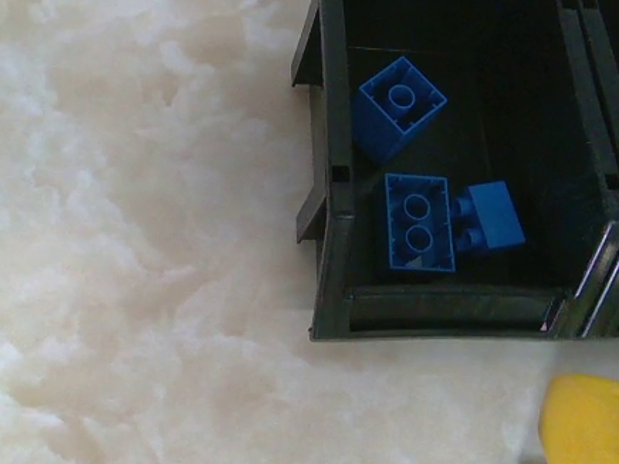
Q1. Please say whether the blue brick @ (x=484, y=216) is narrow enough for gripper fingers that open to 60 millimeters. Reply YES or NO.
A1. YES

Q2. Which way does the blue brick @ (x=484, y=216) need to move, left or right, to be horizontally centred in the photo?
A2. left

